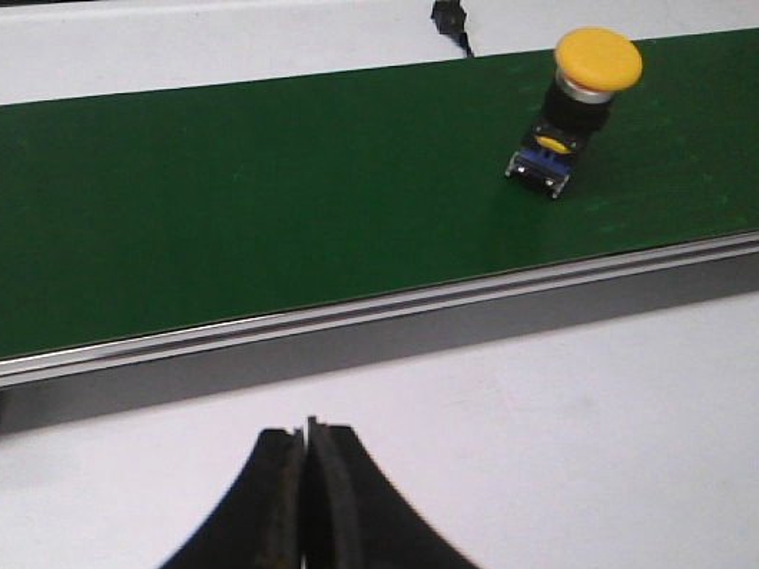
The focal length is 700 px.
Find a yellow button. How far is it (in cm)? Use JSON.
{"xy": [597, 58], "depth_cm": 31.2}
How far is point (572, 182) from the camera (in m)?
0.371
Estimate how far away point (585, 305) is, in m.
0.416
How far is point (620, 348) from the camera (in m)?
0.402
